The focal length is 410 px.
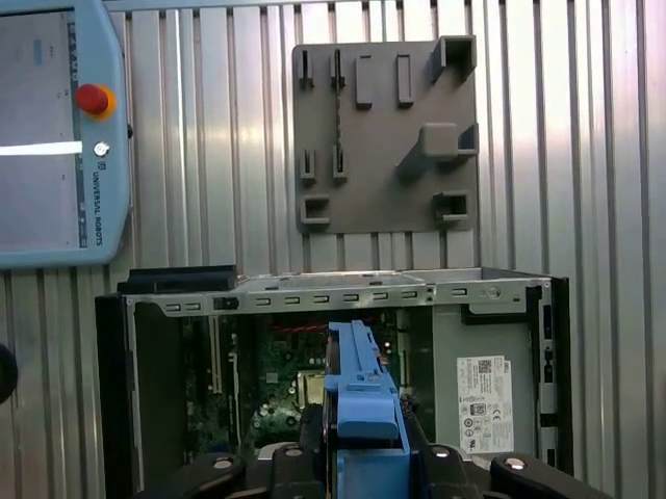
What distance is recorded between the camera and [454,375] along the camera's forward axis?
0.324m

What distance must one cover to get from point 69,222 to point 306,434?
1.415ft

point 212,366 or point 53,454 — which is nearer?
point 212,366

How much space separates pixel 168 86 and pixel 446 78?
0.322 metres

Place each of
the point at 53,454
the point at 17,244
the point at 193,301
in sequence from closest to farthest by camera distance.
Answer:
the point at 193,301, the point at 17,244, the point at 53,454

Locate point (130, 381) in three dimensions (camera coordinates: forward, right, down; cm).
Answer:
(31.7, -15.6, 9.8)

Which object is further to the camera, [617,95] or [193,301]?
[617,95]

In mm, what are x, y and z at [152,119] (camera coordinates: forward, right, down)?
(478, -209, -159)

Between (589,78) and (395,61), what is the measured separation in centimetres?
22.8

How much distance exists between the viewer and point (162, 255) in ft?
1.573

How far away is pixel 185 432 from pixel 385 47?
1.614ft

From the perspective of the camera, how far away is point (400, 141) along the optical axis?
46.8 centimetres

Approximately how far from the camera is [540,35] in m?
0.475

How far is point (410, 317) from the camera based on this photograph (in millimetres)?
445

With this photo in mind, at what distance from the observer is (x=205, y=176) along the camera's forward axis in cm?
47.8

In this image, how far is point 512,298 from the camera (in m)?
0.310

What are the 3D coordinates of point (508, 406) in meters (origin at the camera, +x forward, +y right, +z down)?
(0.323, 0.140, 0.120)

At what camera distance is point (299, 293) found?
12.16 inches

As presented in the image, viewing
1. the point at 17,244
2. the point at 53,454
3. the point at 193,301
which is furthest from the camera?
the point at 53,454

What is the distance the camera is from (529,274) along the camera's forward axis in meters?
0.356

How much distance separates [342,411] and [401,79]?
0.419 meters

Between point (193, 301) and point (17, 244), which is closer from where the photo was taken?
point (193, 301)

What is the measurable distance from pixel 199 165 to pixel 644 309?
0.546 m
